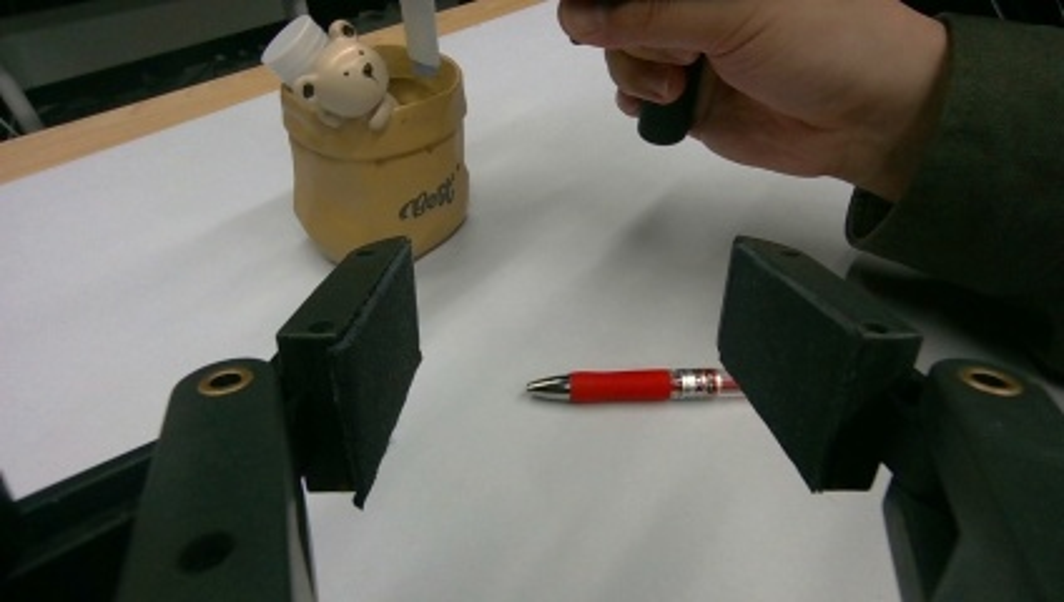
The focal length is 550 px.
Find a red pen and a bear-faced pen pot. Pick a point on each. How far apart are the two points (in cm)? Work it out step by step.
Red pen: pixel (688, 382), depth ~ 20.9 cm
Bear-faced pen pot: pixel (382, 179), depth ~ 22.6 cm
Difference across the image ~ 14.7 cm
Depth difference = 22.6 - 20.9 = 1.7 cm
Straight-line distance = sqrt(difference across the image**2 + depth difference**2) = sqrt(14.7**2 + 1.7**2) = 14.8 cm
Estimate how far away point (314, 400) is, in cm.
7.6
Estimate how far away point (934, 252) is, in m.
0.213
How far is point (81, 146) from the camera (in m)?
0.366
